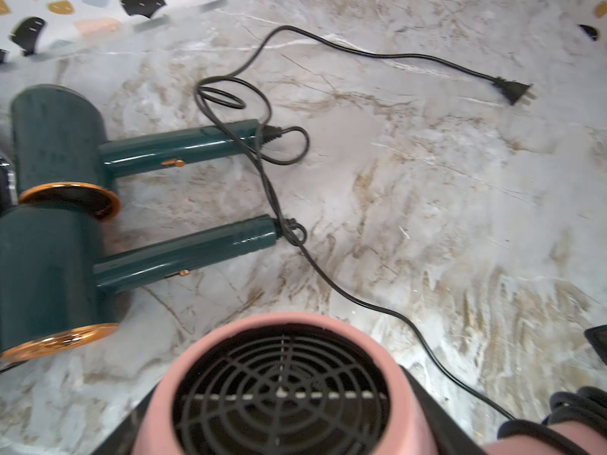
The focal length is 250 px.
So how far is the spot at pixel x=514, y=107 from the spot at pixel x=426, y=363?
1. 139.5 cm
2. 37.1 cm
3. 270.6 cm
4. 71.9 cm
2. 37.1 cm

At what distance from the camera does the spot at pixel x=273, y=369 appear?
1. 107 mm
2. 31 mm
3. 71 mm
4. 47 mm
3. 71 mm

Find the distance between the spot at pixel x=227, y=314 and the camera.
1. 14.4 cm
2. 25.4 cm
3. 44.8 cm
2. 25.4 cm

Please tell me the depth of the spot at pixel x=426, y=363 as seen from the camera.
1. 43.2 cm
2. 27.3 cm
2. 27.3 cm

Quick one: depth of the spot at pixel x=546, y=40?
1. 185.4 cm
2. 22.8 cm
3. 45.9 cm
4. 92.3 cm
3. 45.9 cm

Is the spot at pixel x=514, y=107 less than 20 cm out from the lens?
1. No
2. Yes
1. No

